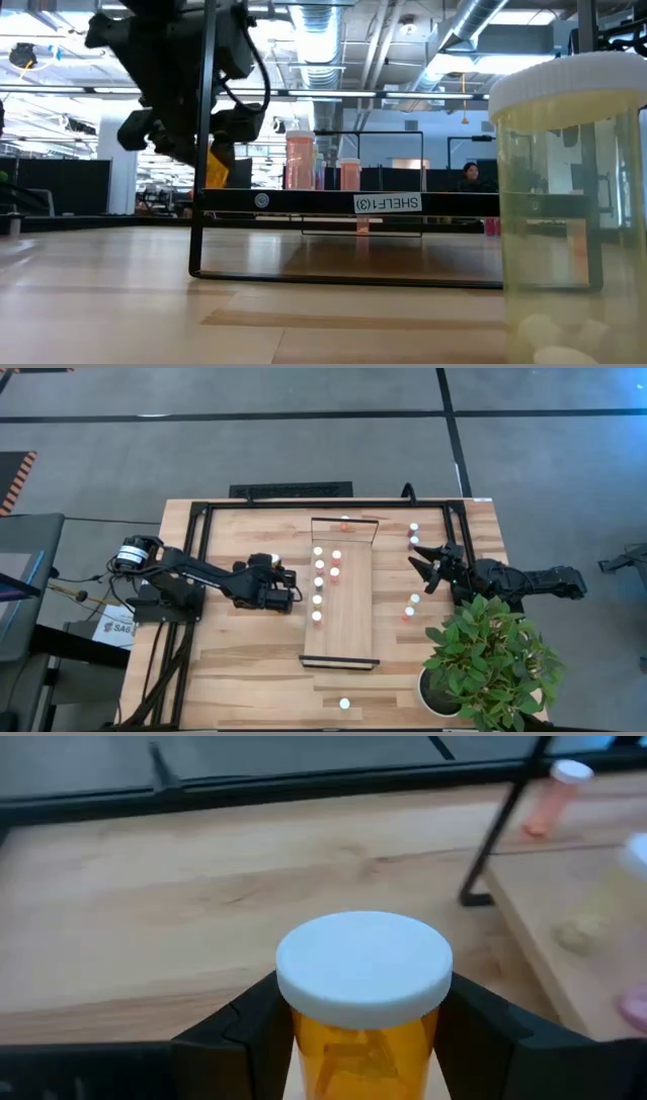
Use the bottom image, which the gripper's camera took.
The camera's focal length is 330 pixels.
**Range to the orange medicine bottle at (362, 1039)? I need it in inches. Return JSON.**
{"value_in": 2.9}

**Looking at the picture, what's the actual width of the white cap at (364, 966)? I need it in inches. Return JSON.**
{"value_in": 1.7}

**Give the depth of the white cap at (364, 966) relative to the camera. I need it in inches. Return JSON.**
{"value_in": 3.1}

